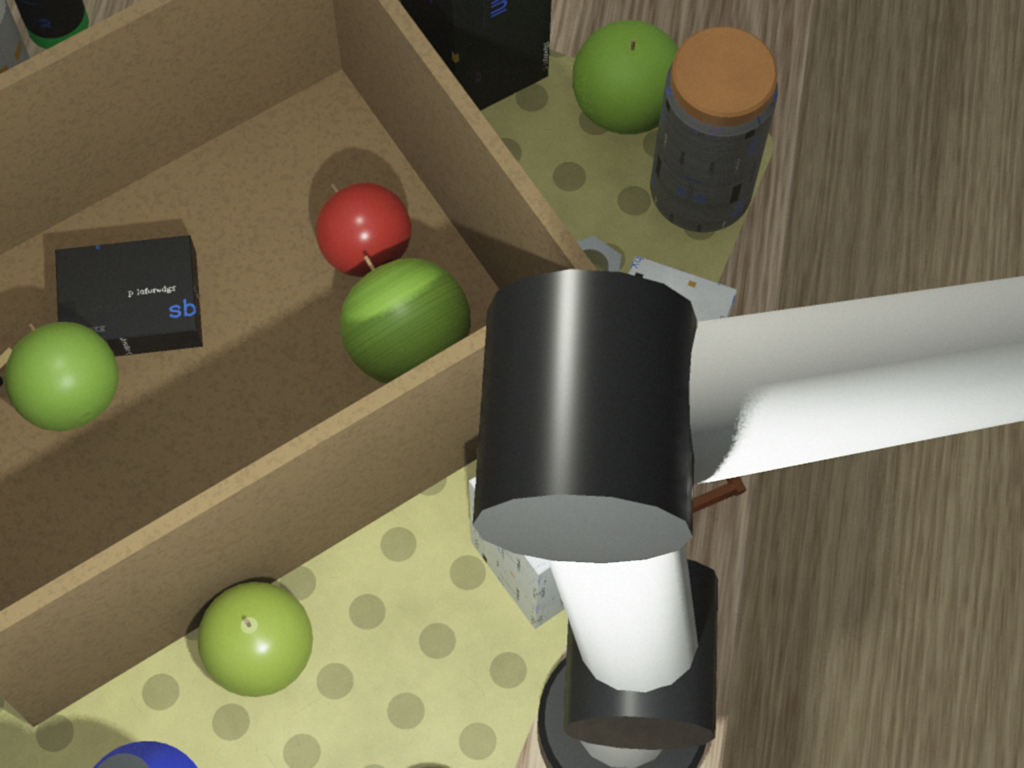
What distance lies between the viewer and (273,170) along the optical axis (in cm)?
128.6

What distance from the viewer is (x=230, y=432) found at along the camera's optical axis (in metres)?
1.214

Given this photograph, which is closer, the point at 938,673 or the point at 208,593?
the point at 208,593

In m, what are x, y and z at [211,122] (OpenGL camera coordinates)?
(-0.200, 0.174, -1.276)

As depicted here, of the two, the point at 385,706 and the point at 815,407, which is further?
the point at 385,706

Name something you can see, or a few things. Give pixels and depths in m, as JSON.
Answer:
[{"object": "jar", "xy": [713, 128], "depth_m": 1.149}, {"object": "hex key", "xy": [719, 493], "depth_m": 1.195}]

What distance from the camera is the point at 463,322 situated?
1181 millimetres

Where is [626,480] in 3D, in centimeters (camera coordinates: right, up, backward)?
(3.8, -3.2, -63.5)

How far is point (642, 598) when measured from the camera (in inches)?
31.18

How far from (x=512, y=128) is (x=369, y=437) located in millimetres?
320

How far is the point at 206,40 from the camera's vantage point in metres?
1.195

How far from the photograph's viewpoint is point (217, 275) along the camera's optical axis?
4.120 ft

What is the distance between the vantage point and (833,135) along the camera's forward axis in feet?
7.479

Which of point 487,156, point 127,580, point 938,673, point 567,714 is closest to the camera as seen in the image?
point 567,714

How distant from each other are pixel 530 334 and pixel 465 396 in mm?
446

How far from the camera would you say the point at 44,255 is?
1.261 m

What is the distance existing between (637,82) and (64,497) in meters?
0.451

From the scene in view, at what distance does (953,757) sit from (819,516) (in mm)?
292
